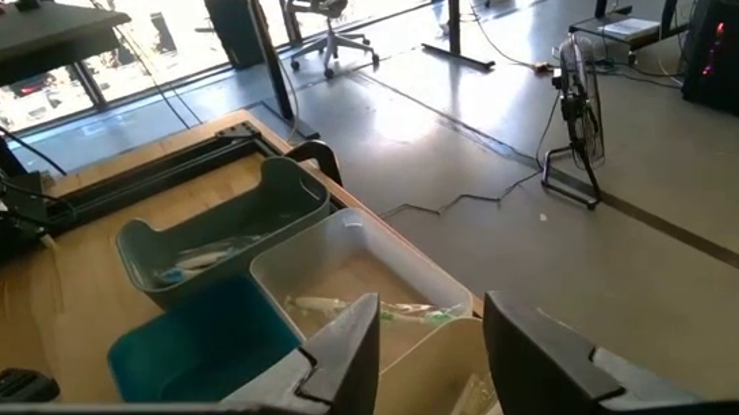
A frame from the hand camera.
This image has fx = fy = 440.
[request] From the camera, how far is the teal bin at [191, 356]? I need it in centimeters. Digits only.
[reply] 41
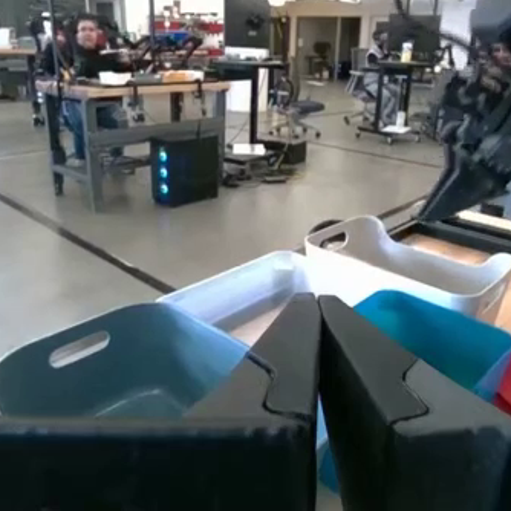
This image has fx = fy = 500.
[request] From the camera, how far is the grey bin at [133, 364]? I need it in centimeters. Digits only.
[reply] 41
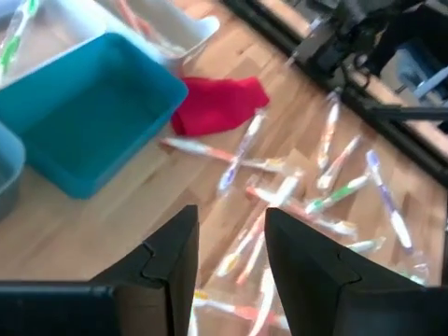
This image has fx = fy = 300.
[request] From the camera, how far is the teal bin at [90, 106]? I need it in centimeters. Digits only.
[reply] 39
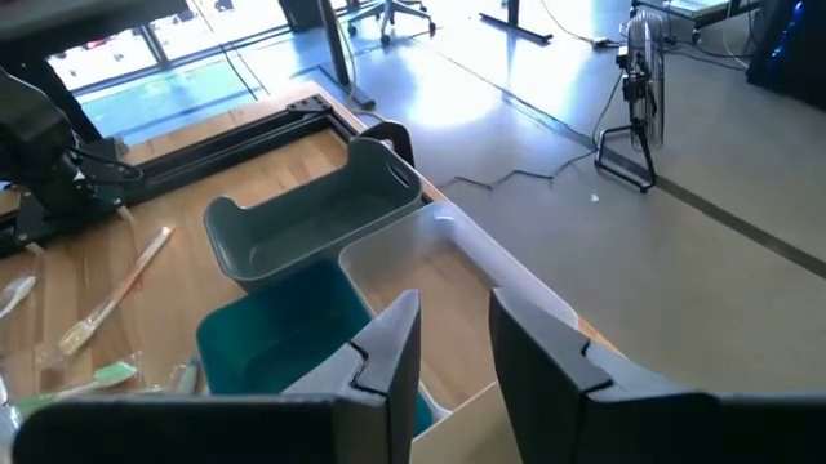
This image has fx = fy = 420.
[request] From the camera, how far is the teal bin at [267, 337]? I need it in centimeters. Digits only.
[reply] 39
